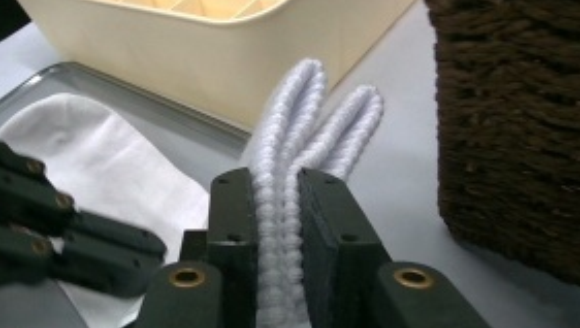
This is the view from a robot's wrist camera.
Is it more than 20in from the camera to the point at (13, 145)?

No

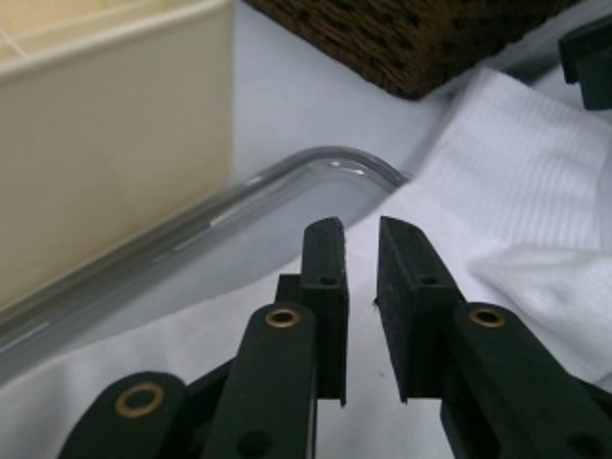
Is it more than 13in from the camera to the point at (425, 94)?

No

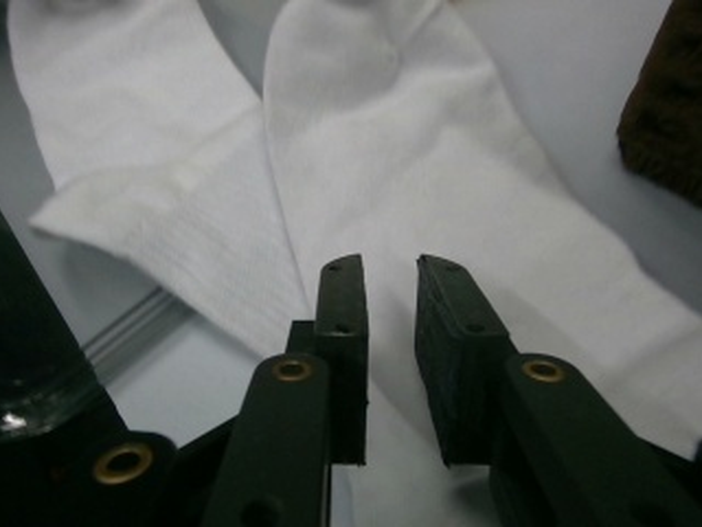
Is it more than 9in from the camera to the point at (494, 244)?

No

